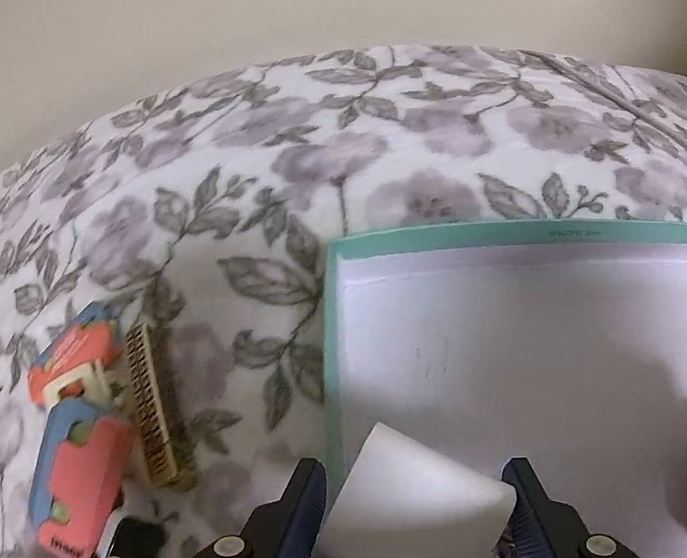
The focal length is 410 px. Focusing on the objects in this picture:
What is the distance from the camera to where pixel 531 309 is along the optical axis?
0.574ft

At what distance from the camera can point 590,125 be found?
0.247 metres

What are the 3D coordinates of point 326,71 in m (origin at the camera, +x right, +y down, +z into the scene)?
(-0.020, -0.177, 0.320)

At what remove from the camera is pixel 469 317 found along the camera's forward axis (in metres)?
0.178

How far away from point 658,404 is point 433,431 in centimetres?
10.7

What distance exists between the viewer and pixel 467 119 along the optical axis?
259mm

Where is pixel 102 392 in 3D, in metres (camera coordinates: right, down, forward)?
(-0.120, 0.048, 0.172)

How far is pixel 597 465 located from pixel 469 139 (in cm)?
20.4

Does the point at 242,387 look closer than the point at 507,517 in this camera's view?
No

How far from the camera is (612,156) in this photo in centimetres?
22.7

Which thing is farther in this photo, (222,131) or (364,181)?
(222,131)

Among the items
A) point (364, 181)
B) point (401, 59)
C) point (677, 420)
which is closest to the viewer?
point (677, 420)

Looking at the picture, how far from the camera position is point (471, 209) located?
0.707 ft

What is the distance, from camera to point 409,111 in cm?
27.1

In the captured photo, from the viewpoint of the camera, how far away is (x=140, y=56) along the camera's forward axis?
340 millimetres

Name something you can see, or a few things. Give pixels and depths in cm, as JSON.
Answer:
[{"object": "bedspread", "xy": [211, 170], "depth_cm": 27.2}, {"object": "white cup", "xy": [419, 526], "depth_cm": 8.4}, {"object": "tray", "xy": [338, 331], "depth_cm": 17.0}, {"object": "teal-rimmed box", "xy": [546, 235], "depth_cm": 17.4}, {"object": "flowered bed", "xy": [251, 123], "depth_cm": 29.4}]

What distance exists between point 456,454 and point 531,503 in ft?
0.231
